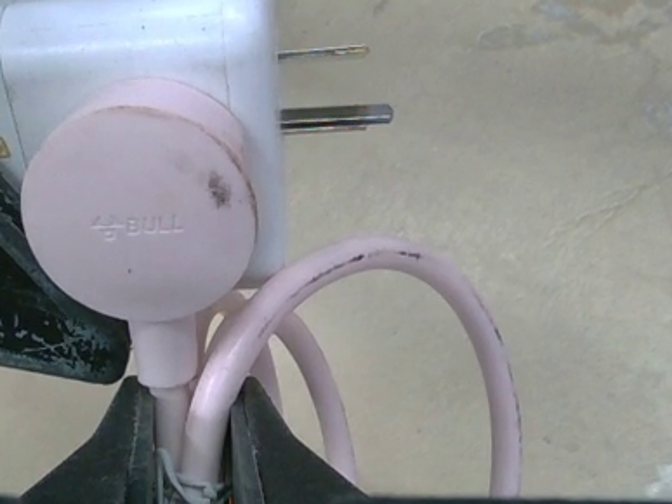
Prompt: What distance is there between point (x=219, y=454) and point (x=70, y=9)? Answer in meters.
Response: 0.072 m

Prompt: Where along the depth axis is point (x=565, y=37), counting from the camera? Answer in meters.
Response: 0.337 m

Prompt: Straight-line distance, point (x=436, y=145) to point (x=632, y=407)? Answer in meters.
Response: 0.127 m

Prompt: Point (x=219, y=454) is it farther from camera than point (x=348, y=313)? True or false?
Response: false

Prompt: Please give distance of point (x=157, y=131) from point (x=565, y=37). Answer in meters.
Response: 0.273 m

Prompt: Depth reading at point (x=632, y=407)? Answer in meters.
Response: 0.267 m

